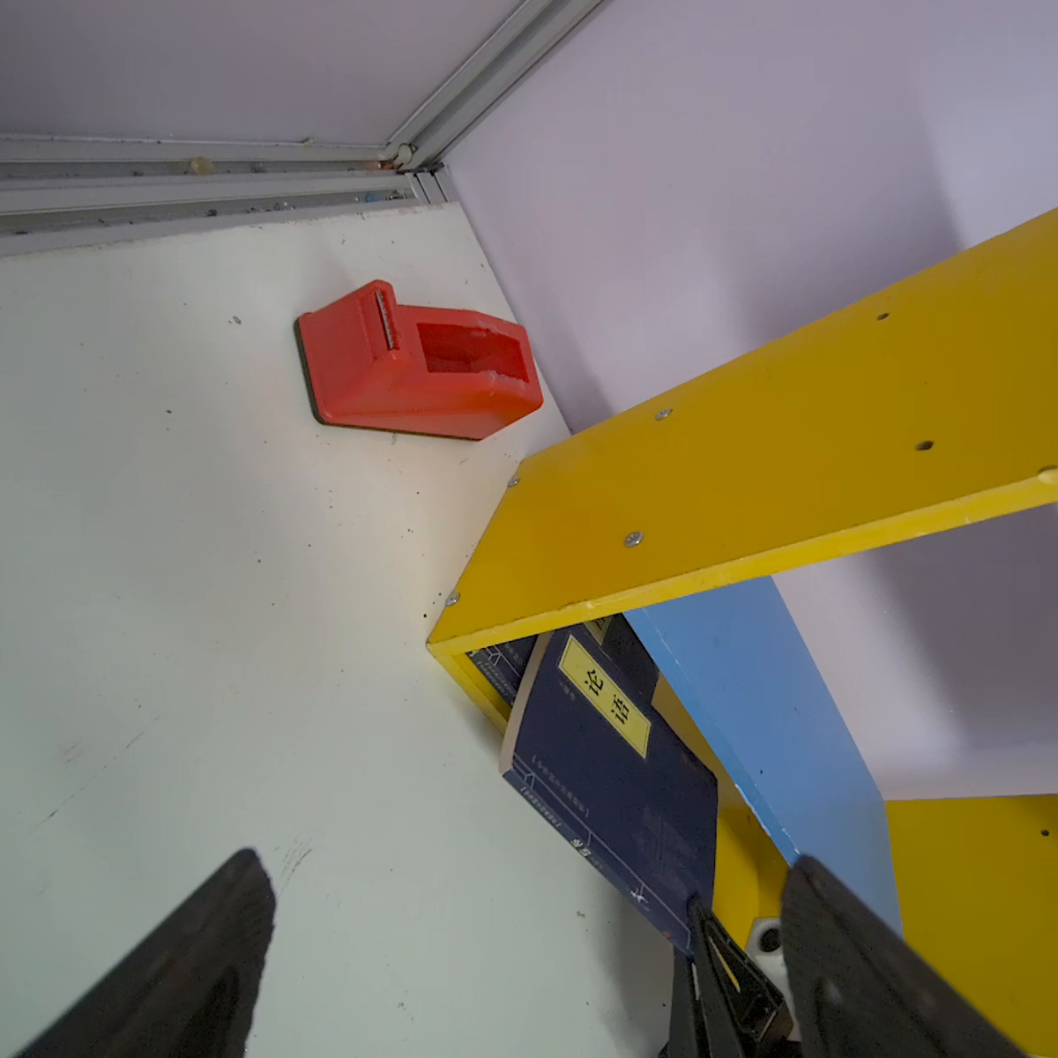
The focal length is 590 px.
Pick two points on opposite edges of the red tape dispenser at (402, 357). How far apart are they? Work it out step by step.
True size ≈ 15.8 cm
Edge pixels: (300, 347), (536, 371)
Size in the image = √((536 − 300)² + (371 − 347)²) = 237 px
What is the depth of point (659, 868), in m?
0.379
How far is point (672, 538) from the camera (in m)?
0.295
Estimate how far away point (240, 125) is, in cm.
39.2
